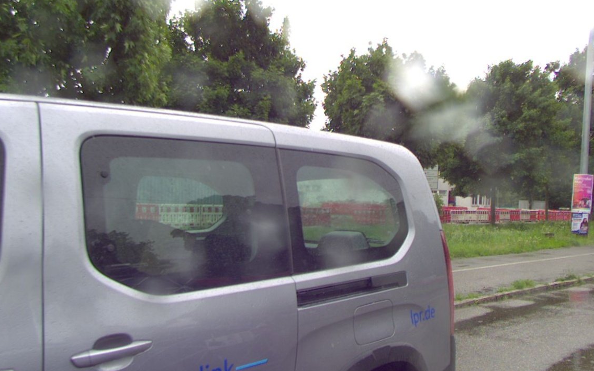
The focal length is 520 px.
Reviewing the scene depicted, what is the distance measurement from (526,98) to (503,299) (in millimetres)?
25143

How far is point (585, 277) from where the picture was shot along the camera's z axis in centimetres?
1164

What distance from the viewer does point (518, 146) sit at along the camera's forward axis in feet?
103

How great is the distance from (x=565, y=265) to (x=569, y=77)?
38919mm

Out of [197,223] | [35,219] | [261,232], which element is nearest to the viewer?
[35,219]

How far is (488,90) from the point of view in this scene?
33.3 m

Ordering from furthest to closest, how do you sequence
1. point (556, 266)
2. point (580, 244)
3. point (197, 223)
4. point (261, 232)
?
point (580, 244) → point (556, 266) → point (261, 232) → point (197, 223)

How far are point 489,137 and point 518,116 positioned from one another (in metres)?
2.92

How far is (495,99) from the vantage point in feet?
108

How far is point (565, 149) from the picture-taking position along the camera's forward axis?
1270 inches

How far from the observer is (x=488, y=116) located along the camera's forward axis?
109 ft

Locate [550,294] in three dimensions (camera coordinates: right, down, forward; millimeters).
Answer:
(4504, 1870, 9336)

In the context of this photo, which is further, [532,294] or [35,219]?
[532,294]

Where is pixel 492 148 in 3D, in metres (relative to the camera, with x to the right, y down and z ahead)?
(11.40, -2.04, 30.85)

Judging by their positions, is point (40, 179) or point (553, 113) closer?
point (40, 179)

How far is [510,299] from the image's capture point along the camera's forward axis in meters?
8.76

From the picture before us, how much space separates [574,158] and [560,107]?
30.8 feet

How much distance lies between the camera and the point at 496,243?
16.7m

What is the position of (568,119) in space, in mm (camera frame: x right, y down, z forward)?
(16419, -3845, 32260)

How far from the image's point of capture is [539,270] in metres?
12.0

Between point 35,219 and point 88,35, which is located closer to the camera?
point 35,219

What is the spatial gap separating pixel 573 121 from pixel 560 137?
22.8 feet

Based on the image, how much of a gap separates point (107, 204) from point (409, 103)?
12577mm
